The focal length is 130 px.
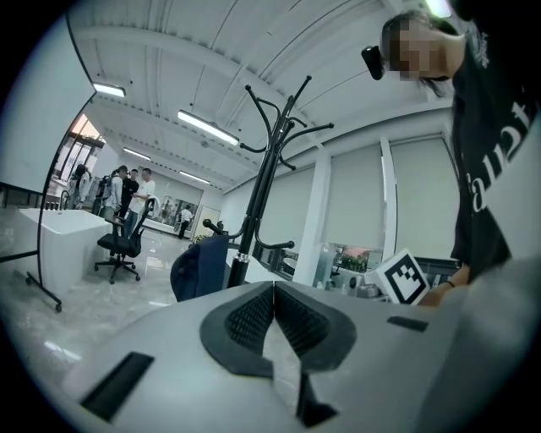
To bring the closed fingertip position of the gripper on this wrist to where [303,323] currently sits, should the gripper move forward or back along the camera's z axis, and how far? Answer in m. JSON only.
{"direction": "back", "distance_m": 0.037}

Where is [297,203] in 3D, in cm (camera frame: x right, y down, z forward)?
(49.1, -25.1, 241.4)

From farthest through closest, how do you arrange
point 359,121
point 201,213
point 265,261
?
point 201,213 > point 265,261 > point 359,121

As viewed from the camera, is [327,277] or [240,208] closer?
[327,277]

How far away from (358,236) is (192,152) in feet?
14.948

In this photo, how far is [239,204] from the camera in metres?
4.143

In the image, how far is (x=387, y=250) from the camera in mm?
916

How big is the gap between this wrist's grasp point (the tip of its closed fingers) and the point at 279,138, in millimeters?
471

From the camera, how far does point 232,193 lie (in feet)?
16.141

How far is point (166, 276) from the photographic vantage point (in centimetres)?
164.7

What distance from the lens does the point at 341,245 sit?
1487 mm

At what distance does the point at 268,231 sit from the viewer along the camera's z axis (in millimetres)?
2872

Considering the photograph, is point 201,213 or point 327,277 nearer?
point 327,277

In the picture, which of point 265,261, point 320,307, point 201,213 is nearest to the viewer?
point 320,307

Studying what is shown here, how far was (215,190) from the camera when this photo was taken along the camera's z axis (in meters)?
4.856

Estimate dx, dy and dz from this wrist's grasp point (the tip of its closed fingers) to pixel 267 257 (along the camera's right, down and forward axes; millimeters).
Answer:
(-120, 896, 2755)

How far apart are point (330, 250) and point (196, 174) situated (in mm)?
4945

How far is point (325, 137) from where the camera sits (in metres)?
1.745

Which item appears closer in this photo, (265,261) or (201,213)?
(265,261)

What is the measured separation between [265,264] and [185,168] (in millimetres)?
4377

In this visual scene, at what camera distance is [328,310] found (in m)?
0.069

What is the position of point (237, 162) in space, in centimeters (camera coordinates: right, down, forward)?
(-90.5, -141.3, 315.0)

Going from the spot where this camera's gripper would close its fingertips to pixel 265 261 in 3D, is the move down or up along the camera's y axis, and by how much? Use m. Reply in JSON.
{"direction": "down", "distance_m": 1.009}

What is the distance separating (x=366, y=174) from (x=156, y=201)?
114.55 inches

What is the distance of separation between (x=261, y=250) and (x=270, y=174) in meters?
2.885

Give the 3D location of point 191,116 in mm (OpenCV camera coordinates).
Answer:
(-1359, -1687, 1601)

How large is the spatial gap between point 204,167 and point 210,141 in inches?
68.02
